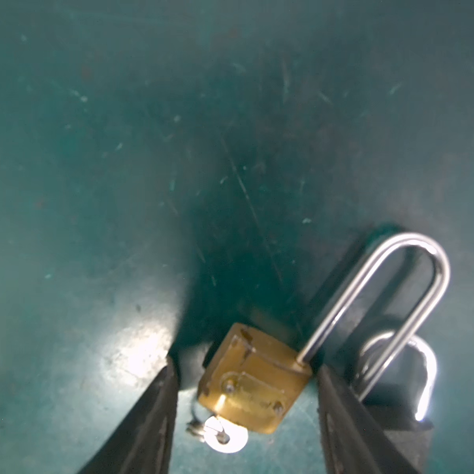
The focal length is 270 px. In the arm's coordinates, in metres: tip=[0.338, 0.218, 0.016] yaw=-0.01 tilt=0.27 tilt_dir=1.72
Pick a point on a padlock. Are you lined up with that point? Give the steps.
Padlock: pixel (258, 374)
Where the gripper would land: (244, 381)
Gap right in the picture ≈ 0.005 m
Gap up in the picture ≈ 0.008 m
Picture right, in the arm's axes = (cos(yaw), sin(yaw)) = (cos(-0.01), sin(-0.01)) = (1.000, -0.010)
Picture up, in the arm's axes = (-sin(yaw), cos(yaw)) = (0.010, 1.000)
Move = gap right × picture right + gap up × picture up = 0.005 × (1.000, -0.010) + 0.008 × (0.010, 1.000) = (0.005, 0.008) m
Goal = tip + move = (0.338, 0.218) + (0.005, 0.008) = (0.343, 0.226) m
Distance to move = √(0.005² + 0.008²) = 0.009 m
Lined up (within 0.02 m)? 0.009 < 0.02, so yes
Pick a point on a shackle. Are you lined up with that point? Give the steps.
Shackle: pixel (405, 239)
Where the gripper would land: (244, 381)
Gap right in the picture ≈ 0.051 m
Gap up in the picture ≈ 0.049 m
Picture right, in the arm's axes = (cos(yaw), sin(yaw)) = (cos(-0.01), sin(-0.01)) = (1.000, -0.010)
Picture up, in the arm's axes = (-sin(yaw), cos(yaw)) = (0.010, 1.000)
Move = gap right × picture right + gap up × picture up = 0.051 × (1.000, -0.010) + 0.049 × (0.010, 1.000) = (0.051, 0.048) m
Goal = tip + move = (0.338, 0.218) + (0.051, 0.048) = (0.389, 0.266) m
Distance to move = √(0.051² + 0.048²) = 0.070 m
Lined up (within 0.02 m)? 0.070 ≥ 0.02, so no
